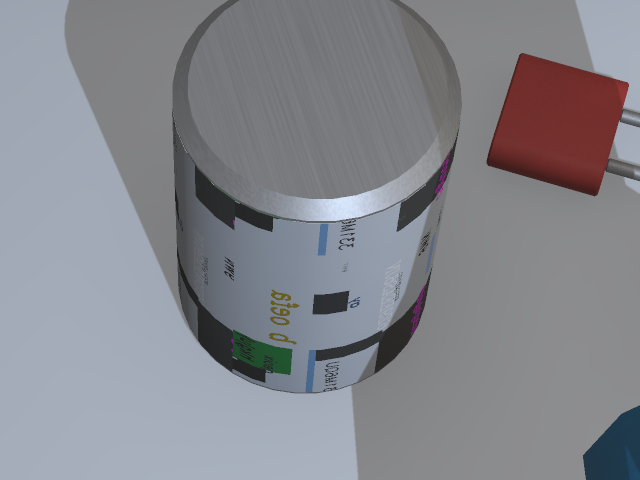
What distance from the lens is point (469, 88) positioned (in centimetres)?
65.7

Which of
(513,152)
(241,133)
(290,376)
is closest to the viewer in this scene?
(241,133)

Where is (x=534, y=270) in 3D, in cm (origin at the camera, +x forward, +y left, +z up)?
(62.6, -6.5, -0.9)

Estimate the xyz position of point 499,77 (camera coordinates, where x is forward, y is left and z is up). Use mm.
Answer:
(659, -57, 52)

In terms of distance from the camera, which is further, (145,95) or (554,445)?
(145,95)

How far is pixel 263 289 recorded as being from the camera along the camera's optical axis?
0.546 m

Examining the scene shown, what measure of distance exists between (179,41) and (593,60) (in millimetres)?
133

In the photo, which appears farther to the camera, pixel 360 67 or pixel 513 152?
pixel 513 152

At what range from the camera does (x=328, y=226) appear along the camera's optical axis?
1.679 ft

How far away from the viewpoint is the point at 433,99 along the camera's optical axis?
523mm

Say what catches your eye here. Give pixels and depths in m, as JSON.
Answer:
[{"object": "plug", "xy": [561, 125], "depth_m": 0.635}]

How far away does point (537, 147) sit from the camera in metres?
0.631

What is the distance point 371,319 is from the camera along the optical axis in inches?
22.29

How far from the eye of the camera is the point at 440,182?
52.9 centimetres

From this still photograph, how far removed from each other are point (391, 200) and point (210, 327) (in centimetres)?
9.5

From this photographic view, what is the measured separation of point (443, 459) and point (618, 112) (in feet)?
0.410

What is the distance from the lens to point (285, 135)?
1.693 feet

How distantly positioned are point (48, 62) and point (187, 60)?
5.44 inches
